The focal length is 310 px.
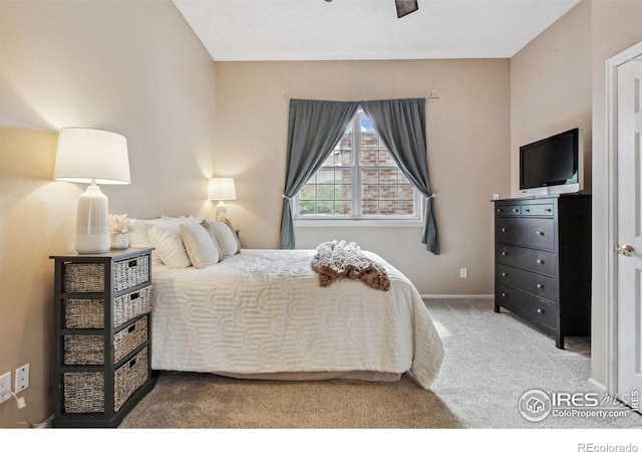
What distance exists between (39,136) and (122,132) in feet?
2.25

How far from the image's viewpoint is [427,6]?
2.90m

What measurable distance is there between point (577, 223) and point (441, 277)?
5.46 feet

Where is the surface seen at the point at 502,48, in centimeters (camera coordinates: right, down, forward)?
(211, -207, 364)

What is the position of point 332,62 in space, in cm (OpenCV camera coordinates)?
(14, -205, 391)

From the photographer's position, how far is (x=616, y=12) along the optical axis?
176cm

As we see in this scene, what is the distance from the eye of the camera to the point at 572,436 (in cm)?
81

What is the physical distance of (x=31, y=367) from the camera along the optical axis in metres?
1.44

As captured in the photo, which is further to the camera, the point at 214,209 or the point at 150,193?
the point at 214,209

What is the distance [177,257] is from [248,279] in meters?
0.59

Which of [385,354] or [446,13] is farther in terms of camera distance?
[446,13]

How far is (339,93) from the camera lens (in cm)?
393

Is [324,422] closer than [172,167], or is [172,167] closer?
[324,422]

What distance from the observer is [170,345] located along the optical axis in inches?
72.9

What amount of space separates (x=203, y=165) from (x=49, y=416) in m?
2.66

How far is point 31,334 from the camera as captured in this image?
1.44 m

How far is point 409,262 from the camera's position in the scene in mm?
3938

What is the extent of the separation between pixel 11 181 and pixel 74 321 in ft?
2.25

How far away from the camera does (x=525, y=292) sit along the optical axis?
2.87 meters

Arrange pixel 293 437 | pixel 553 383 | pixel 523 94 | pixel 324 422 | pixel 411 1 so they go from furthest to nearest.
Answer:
pixel 523 94
pixel 411 1
pixel 553 383
pixel 324 422
pixel 293 437

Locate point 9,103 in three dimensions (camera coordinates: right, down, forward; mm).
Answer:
(-1355, -530, 1354)

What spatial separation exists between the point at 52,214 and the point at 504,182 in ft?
14.2

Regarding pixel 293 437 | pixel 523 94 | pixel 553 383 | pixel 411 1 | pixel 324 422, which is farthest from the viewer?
pixel 523 94
